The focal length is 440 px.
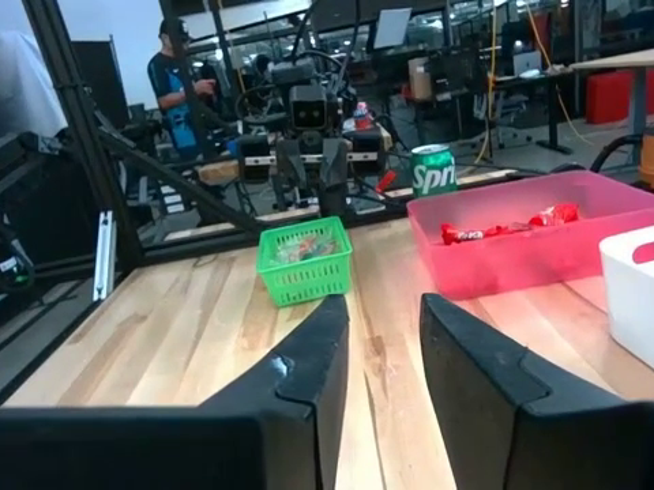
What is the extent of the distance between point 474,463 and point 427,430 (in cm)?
25.8

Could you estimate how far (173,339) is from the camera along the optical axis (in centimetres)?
51.2

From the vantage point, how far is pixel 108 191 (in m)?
0.73

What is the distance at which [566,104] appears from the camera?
4345 mm

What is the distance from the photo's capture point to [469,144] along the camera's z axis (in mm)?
4117

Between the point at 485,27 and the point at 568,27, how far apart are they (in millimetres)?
770

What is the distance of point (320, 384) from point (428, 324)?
4.0 centimetres

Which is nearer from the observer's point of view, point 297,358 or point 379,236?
point 297,358

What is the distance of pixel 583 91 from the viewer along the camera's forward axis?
168.36 inches

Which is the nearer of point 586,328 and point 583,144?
point 586,328

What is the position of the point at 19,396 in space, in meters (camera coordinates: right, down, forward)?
(-0.309, 0.153, 0.462)

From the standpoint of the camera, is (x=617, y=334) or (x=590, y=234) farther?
(x=590, y=234)

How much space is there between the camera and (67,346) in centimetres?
55.0

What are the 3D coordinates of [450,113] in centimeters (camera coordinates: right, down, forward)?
(114.6, -121.9, 403.4)

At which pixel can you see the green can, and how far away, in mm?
[433, 169], 617 mm

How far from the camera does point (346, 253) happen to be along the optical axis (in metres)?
0.50

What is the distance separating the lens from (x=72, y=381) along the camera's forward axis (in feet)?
1.54

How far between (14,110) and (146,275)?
10.405 feet
